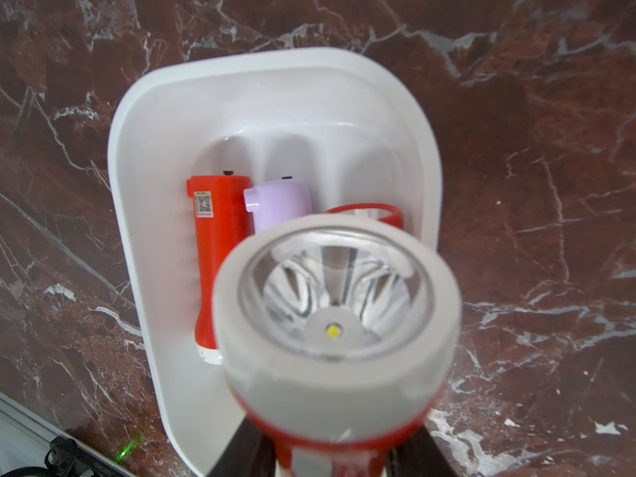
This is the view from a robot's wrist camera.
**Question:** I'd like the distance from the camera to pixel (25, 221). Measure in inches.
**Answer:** 11.8 in

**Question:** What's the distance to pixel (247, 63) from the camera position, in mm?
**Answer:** 106 mm

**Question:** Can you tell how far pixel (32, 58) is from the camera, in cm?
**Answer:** 23.6 cm

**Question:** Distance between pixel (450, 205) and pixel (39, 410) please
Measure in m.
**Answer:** 0.610 m

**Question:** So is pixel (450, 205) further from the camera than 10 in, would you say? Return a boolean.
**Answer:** false

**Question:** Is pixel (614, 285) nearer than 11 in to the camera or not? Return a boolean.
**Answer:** true

